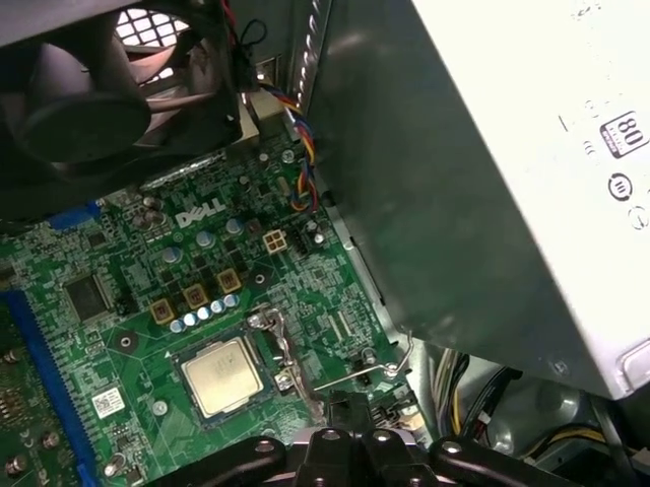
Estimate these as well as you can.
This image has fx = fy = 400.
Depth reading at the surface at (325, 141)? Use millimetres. 200 millimeters
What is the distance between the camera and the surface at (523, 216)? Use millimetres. 89 millimeters
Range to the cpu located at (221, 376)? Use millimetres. 204 millimeters
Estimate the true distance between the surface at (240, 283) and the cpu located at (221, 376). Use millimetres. 48 millimeters
